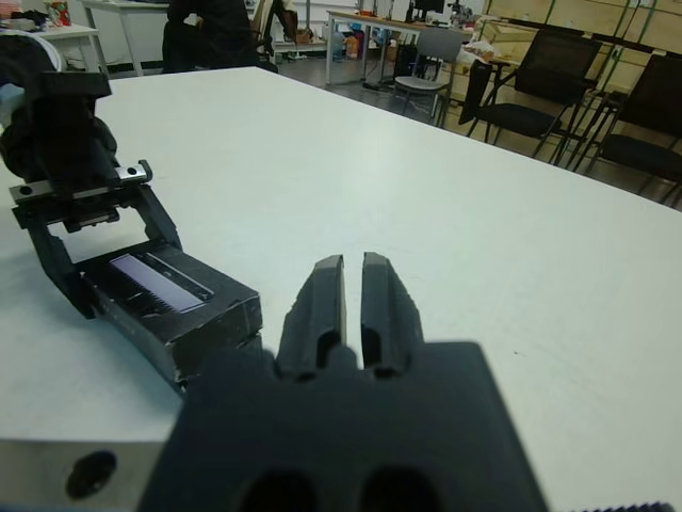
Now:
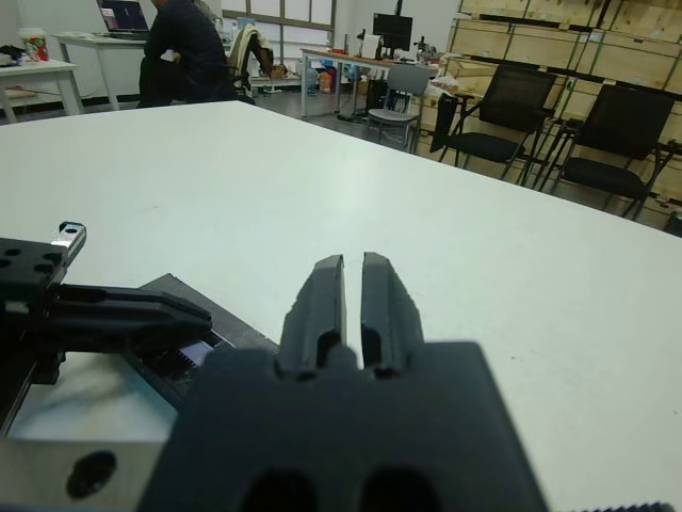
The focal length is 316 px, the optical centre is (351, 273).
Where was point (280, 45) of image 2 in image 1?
[306, 7]
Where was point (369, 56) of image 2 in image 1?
[399, 18]
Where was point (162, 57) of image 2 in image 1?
[185, 21]
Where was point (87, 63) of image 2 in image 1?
[112, 28]
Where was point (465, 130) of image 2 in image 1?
[498, 101]
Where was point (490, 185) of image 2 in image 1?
[519, 163]
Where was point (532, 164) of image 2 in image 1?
[568, 140]
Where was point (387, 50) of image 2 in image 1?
[419, 12]
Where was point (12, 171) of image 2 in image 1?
hidden
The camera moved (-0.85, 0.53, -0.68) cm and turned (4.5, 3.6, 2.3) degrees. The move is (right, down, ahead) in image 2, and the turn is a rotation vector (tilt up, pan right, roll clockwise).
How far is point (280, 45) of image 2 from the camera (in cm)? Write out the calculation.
In image 1: (306, 7)
Lens distortion: small
With the camera's turn undone = (306, 7) rotated by (-4.5, -3.6, -2.3) degrees = (279, 46)
Parallax in x = 279 - 280 = -1 px, too small to triangulate
Depth by eye ≈ 438.7 cm
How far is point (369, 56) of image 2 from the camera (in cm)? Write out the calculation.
In image 1: (399, 18)
Lens distortion: small
With the camera's turn undone = (399, 18) rotated by (-4.5, -3.6, -2.3) degrees = (368, 57)
Parallax in x = 368 - 369 = -1 px, too small to triangulate
Depth by eye ≈ 336.0 cm
